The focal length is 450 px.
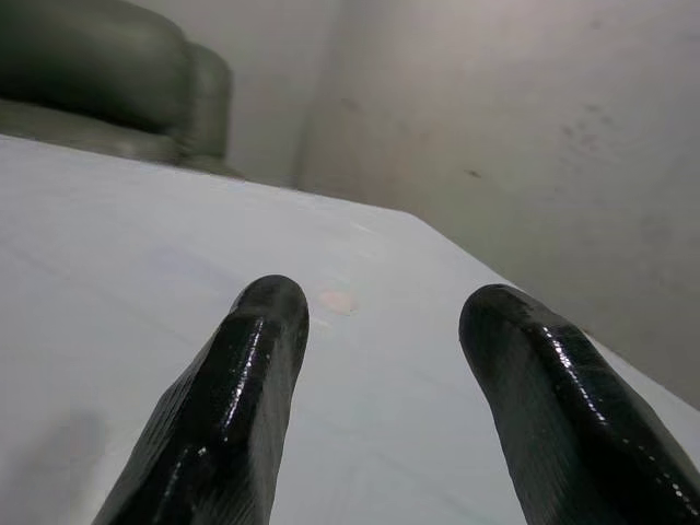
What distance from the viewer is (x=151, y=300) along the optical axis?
1.097ft

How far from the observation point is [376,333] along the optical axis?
1.338 ft

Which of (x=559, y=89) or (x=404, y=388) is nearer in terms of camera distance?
(x=404, y=388)

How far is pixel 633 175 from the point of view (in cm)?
82.4

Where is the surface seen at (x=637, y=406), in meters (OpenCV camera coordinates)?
(0.039, 0.020, 0.062)

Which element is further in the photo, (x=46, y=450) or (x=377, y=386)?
(x=377, y=386)

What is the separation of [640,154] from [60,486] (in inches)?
37.45

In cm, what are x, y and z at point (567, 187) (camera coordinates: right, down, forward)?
(41.8, -14.8, 89.2)

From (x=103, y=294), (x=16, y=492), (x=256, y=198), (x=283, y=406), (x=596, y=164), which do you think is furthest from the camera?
(x=596, y=164)

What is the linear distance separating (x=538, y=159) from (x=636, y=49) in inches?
9.88

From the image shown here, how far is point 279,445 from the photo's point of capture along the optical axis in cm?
7.8

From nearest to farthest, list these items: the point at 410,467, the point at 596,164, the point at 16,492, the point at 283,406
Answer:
the point at 283,406 < the point at 16,492 < the point at 410,467 < the point at 596,164

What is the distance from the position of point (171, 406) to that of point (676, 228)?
3.107 ft

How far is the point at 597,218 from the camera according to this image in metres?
0.853

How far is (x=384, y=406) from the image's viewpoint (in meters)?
0.310

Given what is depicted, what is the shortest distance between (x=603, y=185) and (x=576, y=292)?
0.211m

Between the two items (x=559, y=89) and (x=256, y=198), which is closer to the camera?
(x=256, y=198)

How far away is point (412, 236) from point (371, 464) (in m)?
0.559

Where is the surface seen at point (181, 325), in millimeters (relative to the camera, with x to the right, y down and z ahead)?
(-128, 46, 319)

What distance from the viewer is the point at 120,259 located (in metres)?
0.377

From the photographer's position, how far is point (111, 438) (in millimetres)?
214

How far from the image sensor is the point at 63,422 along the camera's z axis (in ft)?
0.699

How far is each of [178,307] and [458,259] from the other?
20.85 inches
